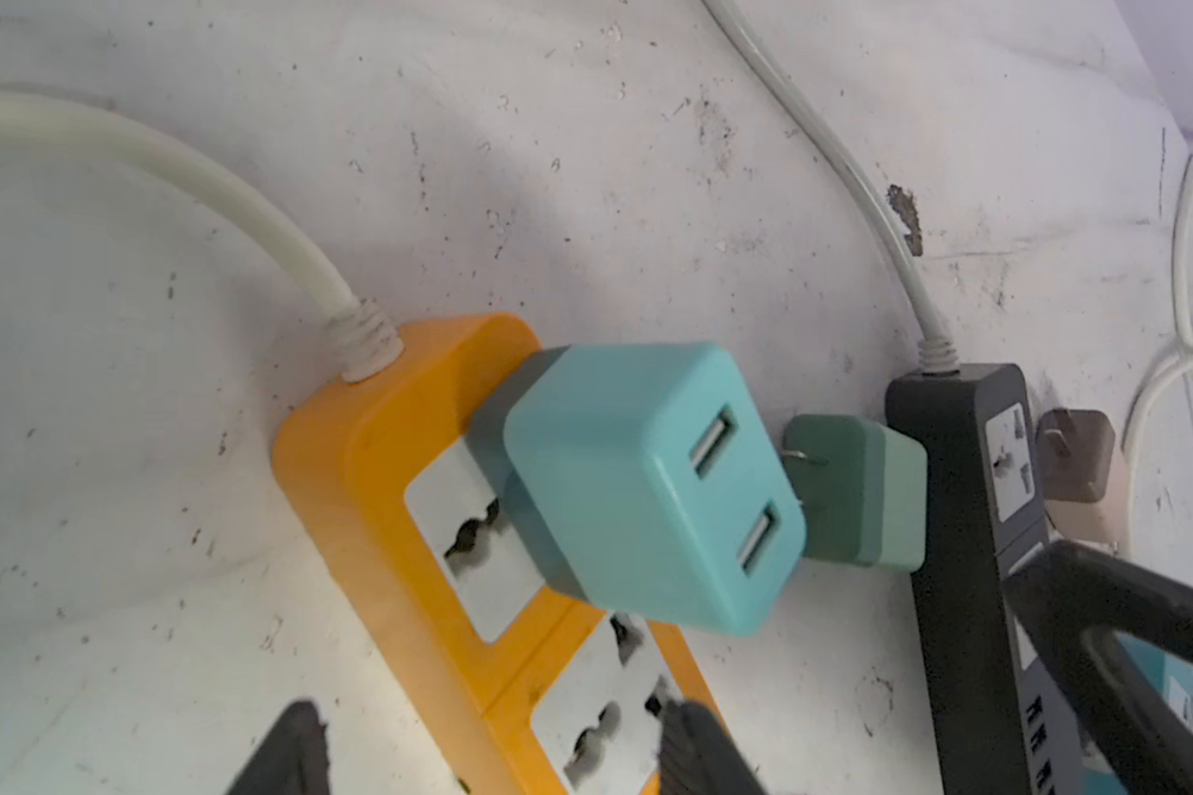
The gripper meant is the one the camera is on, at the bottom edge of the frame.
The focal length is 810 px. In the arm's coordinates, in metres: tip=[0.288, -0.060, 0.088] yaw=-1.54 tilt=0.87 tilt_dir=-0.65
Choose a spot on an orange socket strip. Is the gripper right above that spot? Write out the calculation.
Orange socket strip: at (355, 445)
Where the gripper would land: (258, 635)
Offset right in the picture ≈ 0.002 m
Offset up in the picture ≈ 0.034 m
Picture right, in the arm's axes = (cos(yaw), sin(yaw)) = (cos(-1.54), sin(-1.54)) = (0.031, -1.000)
Picture up, in the arm's axes = (-sin(yaw), cos(yaw)) = (1.000, 0.031)
Move = offset right × picture right + offset up × picture up = 0.002 × (0.031, -1.000) + 0.034 × (1.000, 0.031) = (0.034, -0.001) m
Goal = tip + move = (0.288, -0.060) + (0.034, -0.001) = (0.322, -0.061) m
Distance to move = √(0.034² + (-0.001)²) = 0.034 m
Lined up (within 0.02 m)? 0.034 ≥ 0.02, so no
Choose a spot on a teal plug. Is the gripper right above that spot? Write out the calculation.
Teal plug: at (855, 465)
Where the gripper would land: (258, 635)
Offset right in the picture ≈ 0.170 m
Offset up in the picture ≈ 0.027 m
Picture right, in the arm's axes = (cos(yaw), sin(yaw)) = (cos(-1.54), sin(-1.54)) = (0.031, -1.000)
Picture up, in the arm's axes = (-sin(yaw), cos(yaw)) = (1.000, 0.031)
Move = offset right × picture right + offset up × picture up = 0.170 × (0.031, -1.000) + 0.027 × (1.000, 0.031) = (0.032, -0.169) m
Goal = tip + move = (0.288, -0.060) + (0.032, -0.169) = (0.320, -0.229) m
Distance to move = √(0.032² + (-0.169)²) = 0.172 m
Lined up (within 0.02 m)? 0.172 ≥ 0.02, so no
